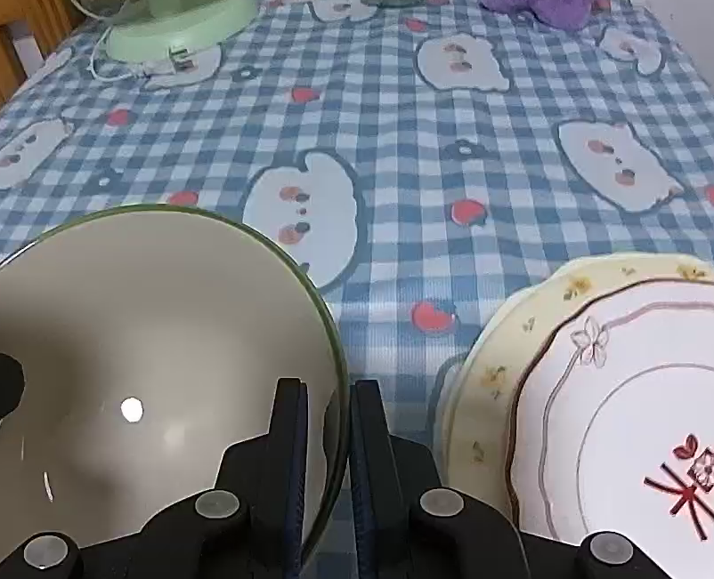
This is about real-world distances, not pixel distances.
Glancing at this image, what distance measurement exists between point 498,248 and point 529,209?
0.142 ft

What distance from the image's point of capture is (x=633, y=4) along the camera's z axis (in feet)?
1.718

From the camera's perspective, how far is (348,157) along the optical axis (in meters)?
0.367

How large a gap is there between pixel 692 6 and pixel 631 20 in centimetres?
16.3

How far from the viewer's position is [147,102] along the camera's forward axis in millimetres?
436

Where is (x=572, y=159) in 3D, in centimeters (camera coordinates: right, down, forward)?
(15.2, -8.9, 35.8)

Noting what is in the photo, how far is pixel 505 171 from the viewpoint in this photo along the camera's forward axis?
1.146 feet

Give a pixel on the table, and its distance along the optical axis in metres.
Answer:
[506, 110], 0.397 metres

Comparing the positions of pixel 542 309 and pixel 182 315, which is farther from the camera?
pixel 542 309

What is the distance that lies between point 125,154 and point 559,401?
35.4cm

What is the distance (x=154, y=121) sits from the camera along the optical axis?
1.362 feet

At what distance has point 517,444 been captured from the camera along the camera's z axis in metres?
0.188

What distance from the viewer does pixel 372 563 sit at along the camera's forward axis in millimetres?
72

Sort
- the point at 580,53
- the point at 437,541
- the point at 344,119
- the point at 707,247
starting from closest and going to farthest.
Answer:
the point at 437,541 → the point at 707,247 → the point at 344,119 → the point at 580,53

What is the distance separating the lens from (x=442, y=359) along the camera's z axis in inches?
10.53

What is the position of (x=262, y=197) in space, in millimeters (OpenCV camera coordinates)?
(-61, -60, 347)

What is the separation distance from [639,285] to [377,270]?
14.1 centimetres

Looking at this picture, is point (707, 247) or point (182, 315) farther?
point (707, 247)
